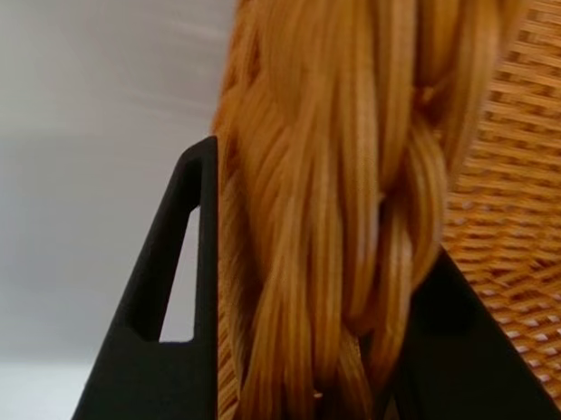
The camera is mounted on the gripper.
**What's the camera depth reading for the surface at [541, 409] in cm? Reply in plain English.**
Somewhere near 7.1cm.

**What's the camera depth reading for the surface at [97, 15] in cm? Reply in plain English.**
Somewhere near 15.2cm.

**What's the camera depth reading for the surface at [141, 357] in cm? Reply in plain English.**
Somewhere near 7.5cm.

